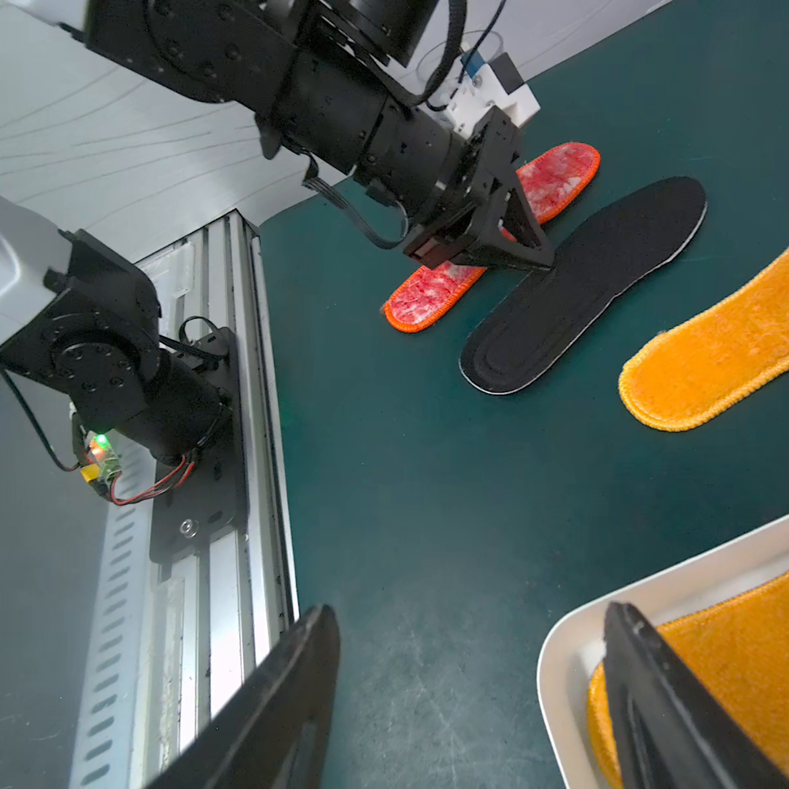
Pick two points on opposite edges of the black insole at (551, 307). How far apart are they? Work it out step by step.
Real size ≈ 25.2 cm
Opposite edges: (469, 380), (696, 180)
Size in pixels = √((696 - 469)² + (380 - 180)²) = 303 px
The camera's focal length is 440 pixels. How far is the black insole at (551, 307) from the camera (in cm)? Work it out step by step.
Distance from the camera = focal length · real size / size in pixels = 440 · 25.2 / 303 = 36.6 cm
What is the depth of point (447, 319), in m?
0.374
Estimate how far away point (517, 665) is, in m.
0.228
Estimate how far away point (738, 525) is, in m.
0.233
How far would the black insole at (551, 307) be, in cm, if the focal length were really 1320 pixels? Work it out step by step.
Distance from the camera = focal length · real size / size in pixels = 1320 · 25.2 / 303 = 109.8 cm
